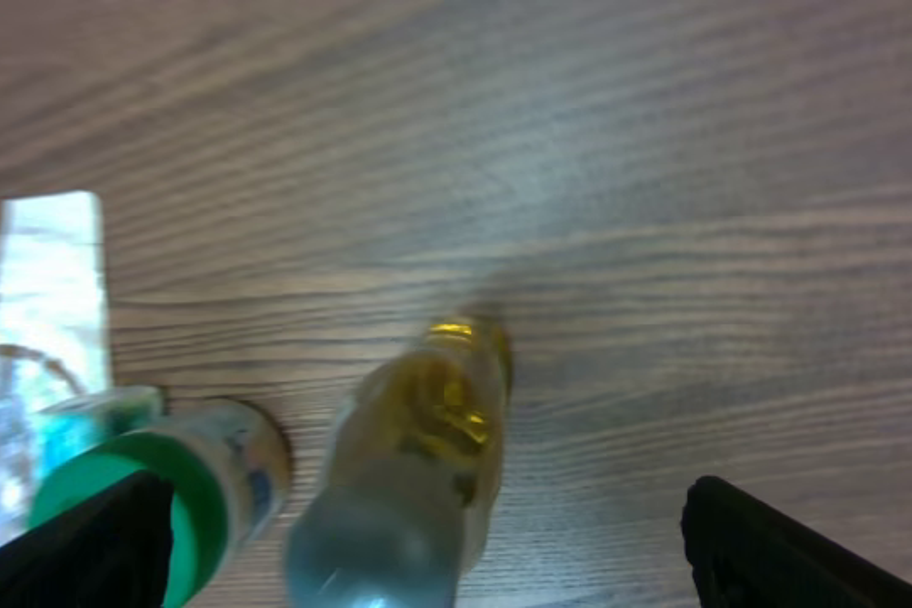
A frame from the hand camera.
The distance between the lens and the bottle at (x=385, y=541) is 0.09 m.
